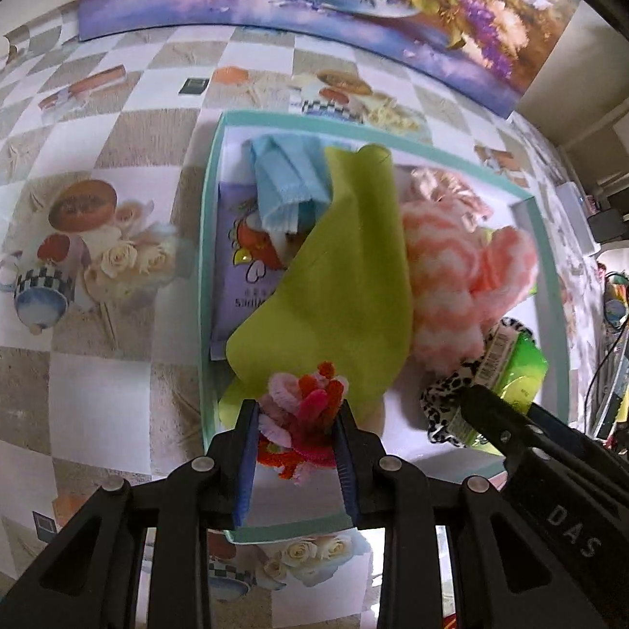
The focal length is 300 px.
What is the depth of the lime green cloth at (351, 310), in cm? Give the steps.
True size ≈ 6.5 cm
Endpoints: (283, 275), (410, 340)
Size in the image = √((410 − 283)² + (340 − 275)²) = 143 px
Depth = focal length × true size / size in the image = 300 × 6.5 / 143 = 13.6 cm
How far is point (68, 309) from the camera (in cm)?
13.4
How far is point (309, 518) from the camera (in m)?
0.15
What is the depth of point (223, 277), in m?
0.14
